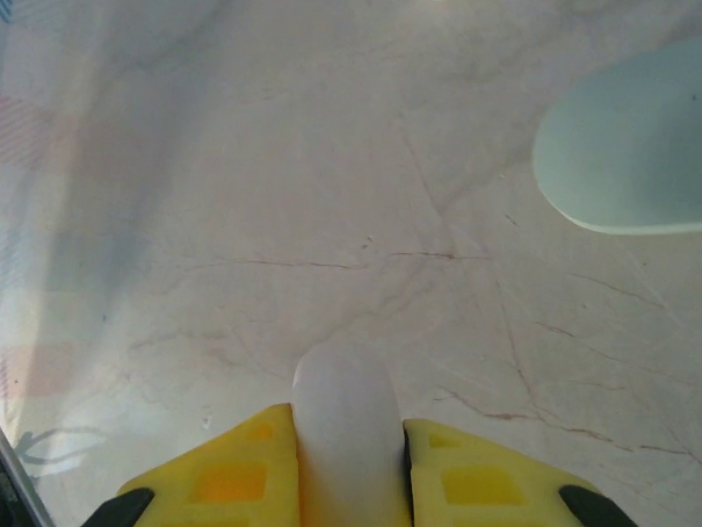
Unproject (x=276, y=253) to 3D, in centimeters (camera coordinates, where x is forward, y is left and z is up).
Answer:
(21.1, 3.4, 0.5)

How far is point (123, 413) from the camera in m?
0.293

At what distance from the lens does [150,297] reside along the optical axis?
28.2cm

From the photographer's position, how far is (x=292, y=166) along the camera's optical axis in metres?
0.209

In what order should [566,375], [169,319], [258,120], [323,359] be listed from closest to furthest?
1. [323,359]
2. [566,375]
3. [258,120]
4. [169,319]

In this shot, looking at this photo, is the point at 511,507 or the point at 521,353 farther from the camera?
the point at 521,353

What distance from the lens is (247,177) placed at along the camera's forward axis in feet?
0.753

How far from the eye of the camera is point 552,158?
0.374ft

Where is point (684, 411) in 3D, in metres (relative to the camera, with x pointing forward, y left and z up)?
(0.113, -0.083, -0.037)

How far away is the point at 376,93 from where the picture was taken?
182mm

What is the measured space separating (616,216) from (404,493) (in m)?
0.080

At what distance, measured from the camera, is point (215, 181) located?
0.247 meters

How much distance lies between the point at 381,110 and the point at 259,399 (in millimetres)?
139

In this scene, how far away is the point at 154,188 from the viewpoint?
28.8 cm

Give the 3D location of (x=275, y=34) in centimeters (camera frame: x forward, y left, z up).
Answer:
(22.4, 3.7, 11.3)

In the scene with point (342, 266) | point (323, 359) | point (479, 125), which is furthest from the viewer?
point (342, 266)

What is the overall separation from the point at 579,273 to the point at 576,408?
38 mm

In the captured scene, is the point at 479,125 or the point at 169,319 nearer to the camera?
the point at 479,125

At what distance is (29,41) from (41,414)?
385 mm

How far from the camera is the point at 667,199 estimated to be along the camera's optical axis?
99 mm

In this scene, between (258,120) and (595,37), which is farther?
(258,120)

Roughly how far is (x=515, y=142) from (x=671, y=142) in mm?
51
